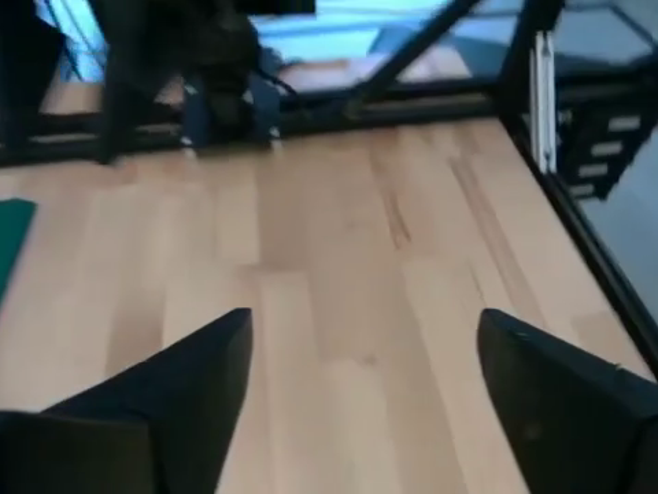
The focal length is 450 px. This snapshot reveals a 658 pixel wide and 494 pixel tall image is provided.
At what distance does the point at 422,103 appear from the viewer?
63.8 centimetres

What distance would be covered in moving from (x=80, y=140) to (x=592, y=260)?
2.059ft

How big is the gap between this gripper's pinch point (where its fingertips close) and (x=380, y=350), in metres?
0.31

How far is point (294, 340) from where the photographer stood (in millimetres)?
414

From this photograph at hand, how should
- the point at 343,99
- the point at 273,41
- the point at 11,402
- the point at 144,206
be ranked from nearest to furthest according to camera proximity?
the point at 11,402 → the point at 144,206 → the point at 343,99 → the point at 273,41

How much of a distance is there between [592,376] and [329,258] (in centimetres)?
40.9

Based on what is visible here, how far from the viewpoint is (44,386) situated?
0.38 m

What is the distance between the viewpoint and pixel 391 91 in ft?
2.10

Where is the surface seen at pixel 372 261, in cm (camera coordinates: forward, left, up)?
(47.3, -4.6, -1.5)

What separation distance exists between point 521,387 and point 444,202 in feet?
1.52

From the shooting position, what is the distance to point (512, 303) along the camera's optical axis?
0.44 metres

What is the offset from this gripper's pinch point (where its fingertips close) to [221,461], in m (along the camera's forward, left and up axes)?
(-0.022, 0.031, -0.022)

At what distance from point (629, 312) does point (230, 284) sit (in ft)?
1.28

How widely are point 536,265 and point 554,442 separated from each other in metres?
0.44

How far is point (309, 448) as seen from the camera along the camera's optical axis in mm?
354

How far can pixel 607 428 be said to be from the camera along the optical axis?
6.2cm

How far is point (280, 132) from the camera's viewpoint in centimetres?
58.4

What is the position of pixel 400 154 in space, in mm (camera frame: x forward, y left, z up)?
(584, -94, 121)

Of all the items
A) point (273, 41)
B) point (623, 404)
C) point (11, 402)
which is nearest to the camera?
point (623, 404)

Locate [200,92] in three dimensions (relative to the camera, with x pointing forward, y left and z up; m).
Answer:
(0.515, 0.149, 0.179)

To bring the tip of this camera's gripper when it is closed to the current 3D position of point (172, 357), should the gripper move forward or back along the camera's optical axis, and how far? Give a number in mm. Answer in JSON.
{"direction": "back", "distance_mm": 32}

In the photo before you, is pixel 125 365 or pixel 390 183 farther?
pixel 390 183

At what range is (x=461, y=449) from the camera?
0.35 metres

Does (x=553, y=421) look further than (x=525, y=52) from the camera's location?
No

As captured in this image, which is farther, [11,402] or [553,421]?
[11,402]

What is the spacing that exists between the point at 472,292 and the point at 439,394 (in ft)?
0.38

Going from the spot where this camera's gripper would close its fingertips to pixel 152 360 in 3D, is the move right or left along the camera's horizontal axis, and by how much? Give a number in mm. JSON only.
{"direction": "left", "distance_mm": 40}
